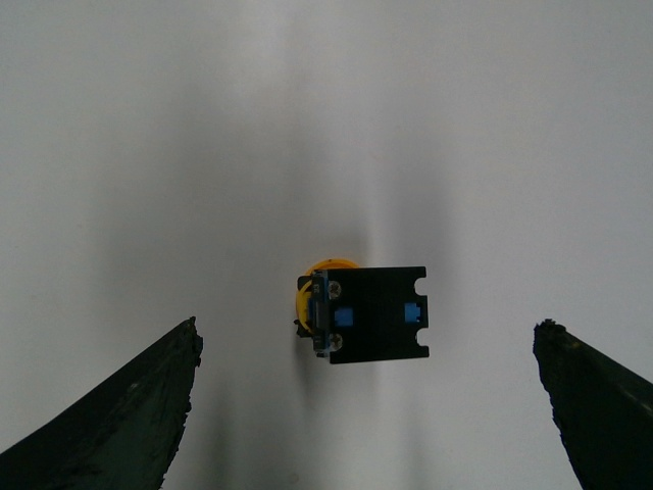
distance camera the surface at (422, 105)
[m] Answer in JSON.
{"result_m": 0.215}
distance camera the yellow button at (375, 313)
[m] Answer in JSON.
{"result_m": 0.123}
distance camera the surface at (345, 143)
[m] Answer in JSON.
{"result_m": 0.206}
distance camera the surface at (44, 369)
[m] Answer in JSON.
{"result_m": 0.173}
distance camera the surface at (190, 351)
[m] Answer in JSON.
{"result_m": 0.094}
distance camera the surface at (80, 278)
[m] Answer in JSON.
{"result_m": 0.179}
